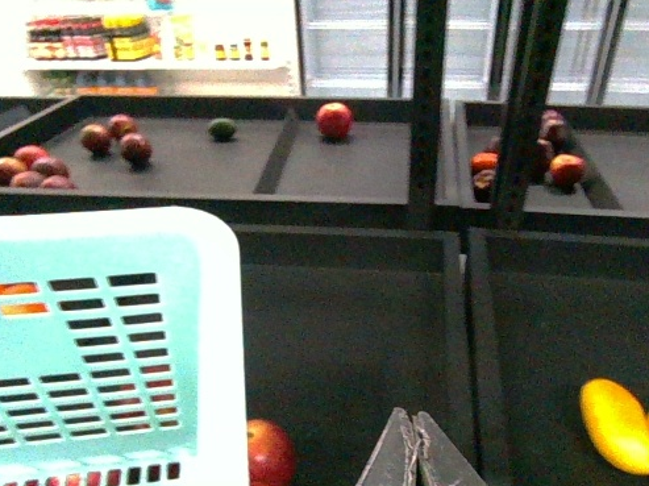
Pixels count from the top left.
What lateral offset separates the basket at (x=95, y=394) from the gripper's fingertips? -> Left by 187 millimeters.
depth of the basket at (x=95, y=394) -> ~344 millimeters.
